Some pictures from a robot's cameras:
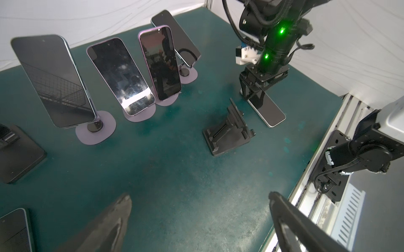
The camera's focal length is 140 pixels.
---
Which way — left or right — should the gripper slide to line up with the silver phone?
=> left
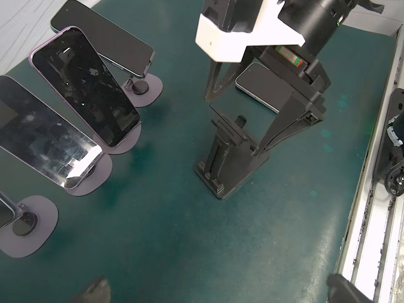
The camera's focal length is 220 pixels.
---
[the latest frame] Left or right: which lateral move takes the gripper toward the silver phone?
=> left
